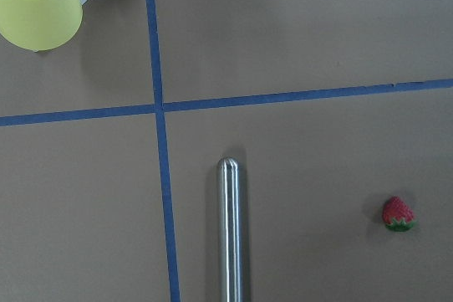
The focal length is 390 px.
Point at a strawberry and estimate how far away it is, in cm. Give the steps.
Position in the image: (398, 216)
Opposite edges: (386, 226), (407, 206)
Span in the image = √((407 − 386)² + (226 − 206)²) = 29 px
Physical span ≈ 3.1 cm
Depth = focal length × physical span / span in the image = 390 × 3.1 / 29 = 41.7 cm
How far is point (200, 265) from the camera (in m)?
0.414
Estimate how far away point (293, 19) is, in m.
0.438
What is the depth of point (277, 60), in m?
0.434
